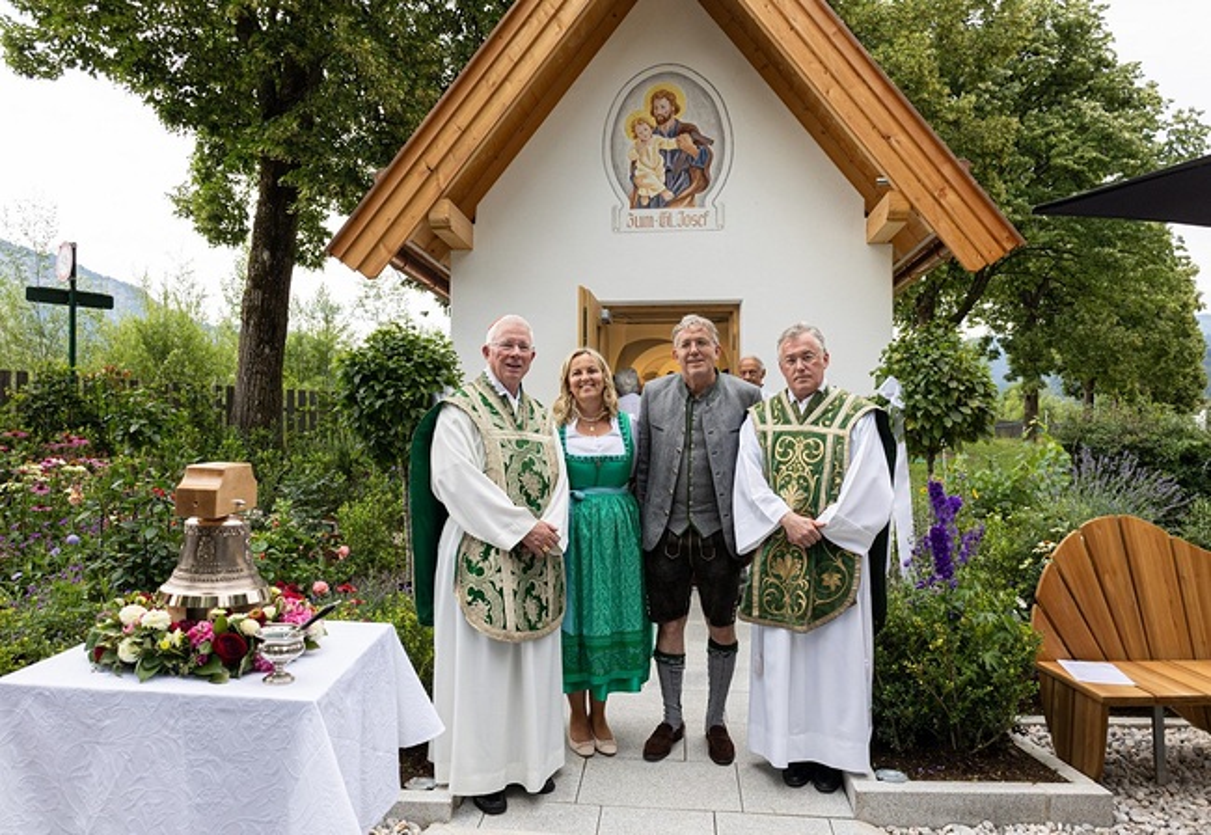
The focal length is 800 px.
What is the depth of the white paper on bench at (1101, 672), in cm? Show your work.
Endpoints: (1058, 660), (1135, 683)
True span ≈ 37.1 cm
Span in the image = √((1135 - 1058)² + (683 - 660)²) = 80 px
Depth = focal length × true span / span in the image = 800 × 37.1 / 80 = 371.0 cm
